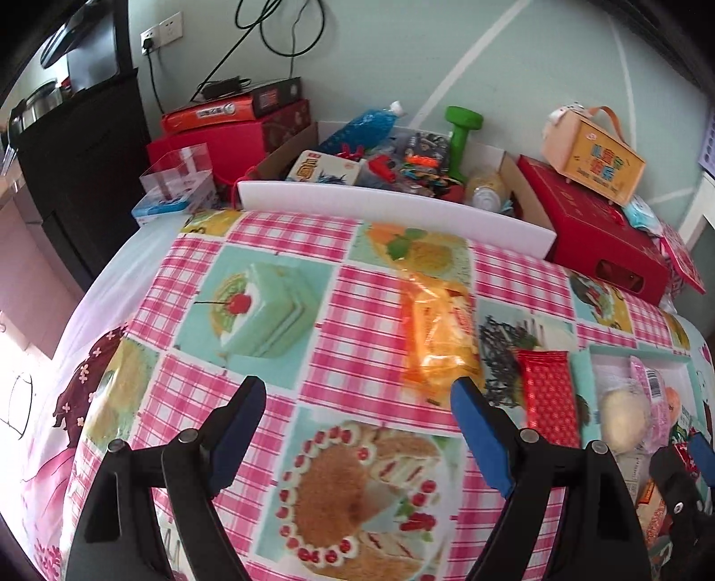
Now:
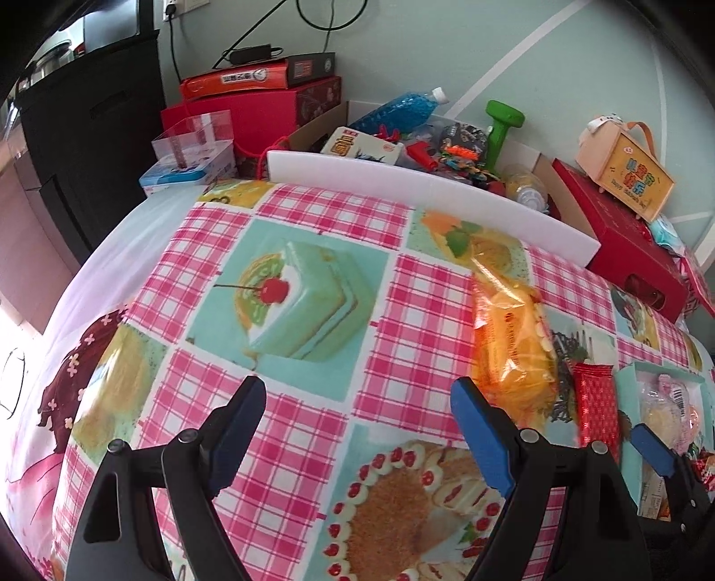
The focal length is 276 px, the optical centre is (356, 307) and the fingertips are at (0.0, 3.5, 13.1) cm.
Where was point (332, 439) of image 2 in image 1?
[282, 419]
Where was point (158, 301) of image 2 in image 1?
[151, 318]
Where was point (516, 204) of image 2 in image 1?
[461, 207]
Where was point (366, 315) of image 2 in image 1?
[312, 319]
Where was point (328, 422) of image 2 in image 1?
[279, 406]
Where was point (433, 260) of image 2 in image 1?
[372, 267]
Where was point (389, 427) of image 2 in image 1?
[330, 409]
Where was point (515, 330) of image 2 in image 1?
[431, 321]
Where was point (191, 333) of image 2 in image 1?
[177, 341]
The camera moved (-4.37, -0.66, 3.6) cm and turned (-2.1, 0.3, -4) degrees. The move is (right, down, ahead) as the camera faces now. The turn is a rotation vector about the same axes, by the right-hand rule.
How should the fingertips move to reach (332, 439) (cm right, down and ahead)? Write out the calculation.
Same point in image 1: (282, 419)
Lens distortion: too large to triangulate
Depth by eye ≈ 14.2 cm
Right of the camera ≈ -1.4 cm
Down from the camera ≈ 7.4 cm
From the fingertips = (right, down, depth) - fingertips = (-1.4, 7.4, 14.2) - (0.0, 3.5, 13.1) = (-1.4, 3.9, 1.1) cm
Is that point where the fingertips would close? no
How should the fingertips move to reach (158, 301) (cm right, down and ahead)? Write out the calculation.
Same point in image 1: (151, 318)
Lens distortion: too large to triangulate
Depth by eye ≈ 17.3 cm
Right of the camera ≈ -15.3 cm
Down from the camera ≈ -0.5 cm
From the fingertips = (right, down, depth) - fingertips = (-15.3, -0.5, 17.3) - (0.0, 3.5, 13.1) = (-15.3, -4.0, 4.2) cm
Is that point where the fingertips would close? no
